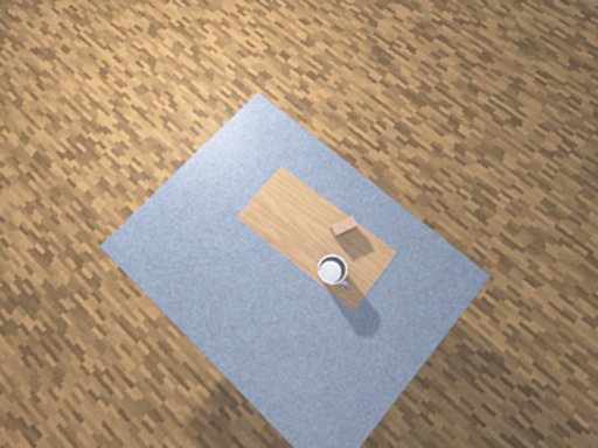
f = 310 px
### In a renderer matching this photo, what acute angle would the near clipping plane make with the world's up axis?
77 degrees

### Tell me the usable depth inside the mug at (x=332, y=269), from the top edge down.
9.5 cm

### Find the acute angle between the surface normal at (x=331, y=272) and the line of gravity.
0 degrees

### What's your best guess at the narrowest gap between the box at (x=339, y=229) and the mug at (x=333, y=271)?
6.6 cm

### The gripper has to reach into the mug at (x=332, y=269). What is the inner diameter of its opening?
7.6 cm

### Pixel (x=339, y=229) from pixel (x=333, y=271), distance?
13.4 cm

